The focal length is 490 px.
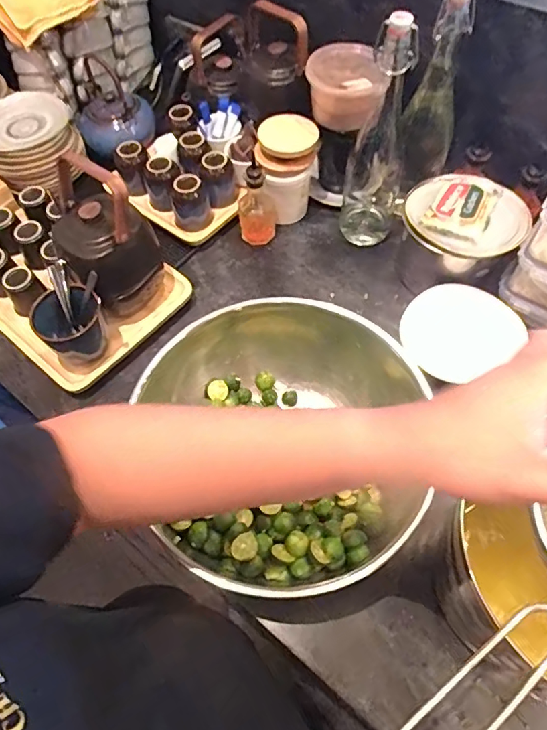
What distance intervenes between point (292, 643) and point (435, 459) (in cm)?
34.2

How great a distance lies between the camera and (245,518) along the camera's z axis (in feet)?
1.663

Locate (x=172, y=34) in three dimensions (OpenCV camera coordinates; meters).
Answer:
(-0.190, -0.618, 0.919)

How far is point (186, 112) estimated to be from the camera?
0.823m

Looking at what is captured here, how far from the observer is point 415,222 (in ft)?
2.157

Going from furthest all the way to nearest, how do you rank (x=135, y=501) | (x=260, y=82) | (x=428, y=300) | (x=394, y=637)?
1. (x=260, y=82)
2. (x=428, y=300)
3. (x=394, y=637)
4. (x=135, y=501)

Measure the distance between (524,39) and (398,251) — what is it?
298mm

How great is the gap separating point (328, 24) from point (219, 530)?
0.726m

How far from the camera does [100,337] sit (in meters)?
0.655

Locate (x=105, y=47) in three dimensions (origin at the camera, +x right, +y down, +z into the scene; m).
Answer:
(-0.302, -0.568, 0.874)

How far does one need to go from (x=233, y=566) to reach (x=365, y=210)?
0.566 metres

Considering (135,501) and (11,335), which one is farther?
(11,335)

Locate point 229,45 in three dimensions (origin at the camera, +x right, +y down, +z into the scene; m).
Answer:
(-0.079, -0.571, 0.883)

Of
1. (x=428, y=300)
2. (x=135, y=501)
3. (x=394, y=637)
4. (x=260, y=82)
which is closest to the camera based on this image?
(x=135, y=501)

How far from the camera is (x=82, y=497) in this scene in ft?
1.081

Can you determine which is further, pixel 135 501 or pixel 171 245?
pixel 171 245

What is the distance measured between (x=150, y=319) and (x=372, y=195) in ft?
1.289

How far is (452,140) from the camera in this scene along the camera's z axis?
2.382 ft

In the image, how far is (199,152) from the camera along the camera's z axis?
77.9 cm

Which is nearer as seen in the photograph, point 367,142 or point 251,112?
point 367,142

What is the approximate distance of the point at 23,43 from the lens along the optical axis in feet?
2.488

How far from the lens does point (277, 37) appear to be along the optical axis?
2.446 ft

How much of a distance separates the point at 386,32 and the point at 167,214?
1.361 ft
